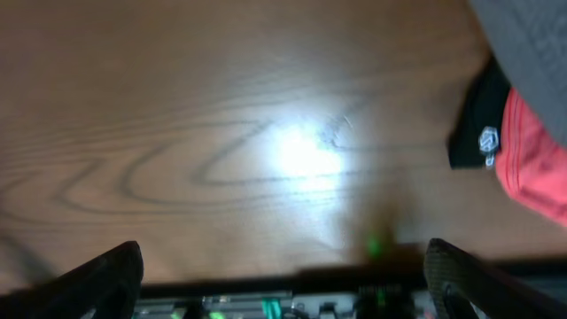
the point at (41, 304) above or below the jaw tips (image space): Below.
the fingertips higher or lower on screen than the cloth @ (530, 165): Lower.
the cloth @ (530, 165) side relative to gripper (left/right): Right.
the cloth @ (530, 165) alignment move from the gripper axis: Right 7.7 inches; down 1.1 inches.
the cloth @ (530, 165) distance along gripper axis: 5.2 inches.
